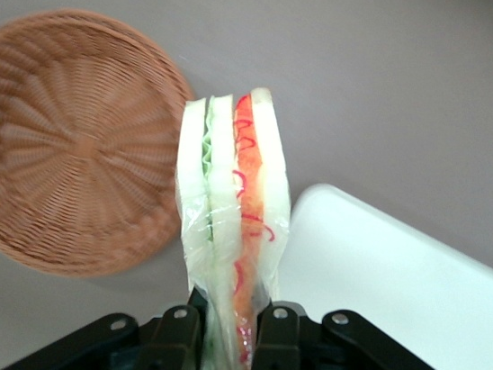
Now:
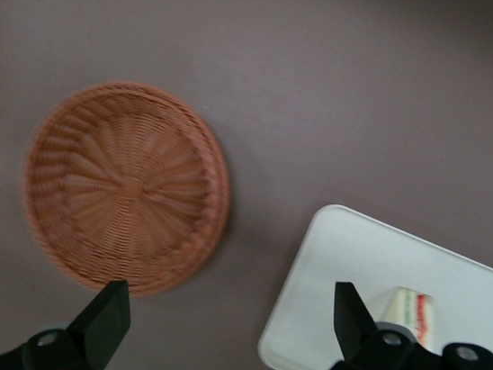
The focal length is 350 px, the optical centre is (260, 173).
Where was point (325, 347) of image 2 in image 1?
hidden
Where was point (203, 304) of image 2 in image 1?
[163, 290]
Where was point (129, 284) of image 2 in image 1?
[75, 262]
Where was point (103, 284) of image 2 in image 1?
[41, 259]
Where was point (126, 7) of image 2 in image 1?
out of view
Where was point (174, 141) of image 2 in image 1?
[141, 94]
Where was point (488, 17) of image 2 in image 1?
out of view
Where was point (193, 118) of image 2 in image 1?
[168, 65]
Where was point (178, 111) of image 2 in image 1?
[149, 54]
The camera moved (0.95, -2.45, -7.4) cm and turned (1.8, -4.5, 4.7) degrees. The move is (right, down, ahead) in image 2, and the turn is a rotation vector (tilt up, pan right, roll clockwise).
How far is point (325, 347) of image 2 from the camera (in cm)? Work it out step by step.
Match in image 1: hidden, so can't triangulate
Estimated depth ≈ 51.7 cm
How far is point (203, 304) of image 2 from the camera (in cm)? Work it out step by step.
Match in image 1: (163, 290)
Lens distortion: small
With the camera's turn undone = (163, 290) rotated by (-1.8, 4.5, -4.7) degrees = (201, 307)
Parallax in y = 307 − 304 = 3 px, too small to triangulate
Estimated depth ≈ 52.6 cm
